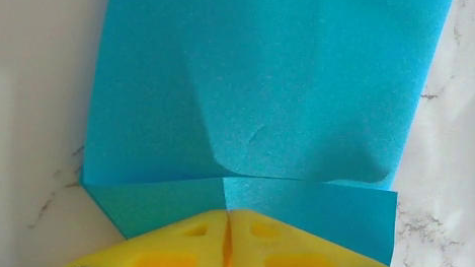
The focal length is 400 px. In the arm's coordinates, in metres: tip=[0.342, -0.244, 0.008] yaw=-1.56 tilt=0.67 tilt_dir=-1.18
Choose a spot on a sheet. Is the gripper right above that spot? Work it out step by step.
Sheet: pixel (286, 26)
Spot straight below the gripper: (227, 229)
Error right in the picture ≈ 0.014 m
Error up in the picture ≈ 0.048 m
Picture right, in the arm's axes = (cos(yaw), sin(yaw)) = (cos(-1.56), sin(-1.56)) = (0.011, -1.000)
Picture up, in the arm's axes = (-sin(yaw), cos(yaw)) = (1.000, 0.011)
Move = error right × picture right + error up × picture up = 0.014 × (0.011, -1.000) + 0.048 × (1.000, 0.011) = (0.048, -0.013) m
Target = tip + move = (0.342, -0.244) + (0.048, -0.013) = (0.390, -0.257) m
Length of the move = √(0.048² + (-0.013)²) = 0.050 m
Lined up (within 0.02 m)? 0.050 ≥ 0.02, so no
